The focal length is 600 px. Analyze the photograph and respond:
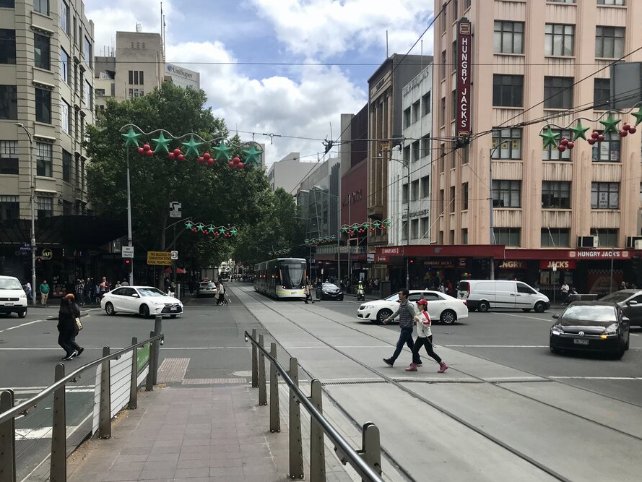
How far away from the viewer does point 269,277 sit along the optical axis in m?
50.0

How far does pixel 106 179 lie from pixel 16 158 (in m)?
6.19

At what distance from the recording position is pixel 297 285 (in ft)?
143

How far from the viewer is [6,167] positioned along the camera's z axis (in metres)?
37.8

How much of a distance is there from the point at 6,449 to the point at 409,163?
52463mm

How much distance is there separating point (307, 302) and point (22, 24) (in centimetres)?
2536

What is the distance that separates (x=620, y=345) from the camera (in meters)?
15.6

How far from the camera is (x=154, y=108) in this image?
40.6 meters

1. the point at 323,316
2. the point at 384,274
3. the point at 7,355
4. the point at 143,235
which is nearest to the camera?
the point at 7,355

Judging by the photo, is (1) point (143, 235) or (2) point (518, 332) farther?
(1) point (143, 235)

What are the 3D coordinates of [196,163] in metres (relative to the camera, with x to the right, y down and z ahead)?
(-8.37, -5.18, 40.38)

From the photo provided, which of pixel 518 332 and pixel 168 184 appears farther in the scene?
pixel 168 184

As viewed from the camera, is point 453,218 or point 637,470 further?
point 453,218

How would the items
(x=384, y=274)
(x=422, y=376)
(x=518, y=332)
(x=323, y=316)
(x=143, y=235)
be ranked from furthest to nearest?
(x=384, y=274) → (x=143, y=235) → (x=323, y=316) → (x=518, y=332) → (x=422, y=376)

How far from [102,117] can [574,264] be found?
3931 cm

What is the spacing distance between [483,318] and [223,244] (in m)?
42.0

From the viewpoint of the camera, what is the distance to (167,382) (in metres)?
11.4

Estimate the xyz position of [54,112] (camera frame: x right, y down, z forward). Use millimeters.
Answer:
(-17606, -8492, 39709)

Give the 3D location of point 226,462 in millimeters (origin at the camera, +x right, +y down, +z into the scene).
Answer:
(-919, 2147, 5857)

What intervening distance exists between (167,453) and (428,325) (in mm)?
7783

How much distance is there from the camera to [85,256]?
44.2 m

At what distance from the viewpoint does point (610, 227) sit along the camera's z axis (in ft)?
138

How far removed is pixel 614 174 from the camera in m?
41.7
